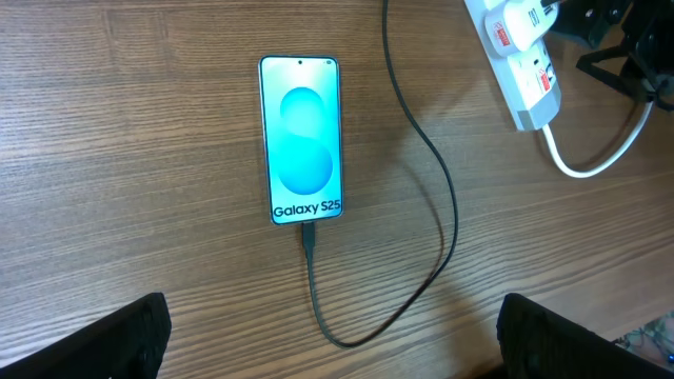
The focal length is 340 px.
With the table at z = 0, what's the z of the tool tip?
22.2 centimetres

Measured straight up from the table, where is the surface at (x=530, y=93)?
2.6 centimetres

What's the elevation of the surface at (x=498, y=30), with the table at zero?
4.1 centimetres

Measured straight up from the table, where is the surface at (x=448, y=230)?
0.0 centimetres

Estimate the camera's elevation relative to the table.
30.4 centimetres

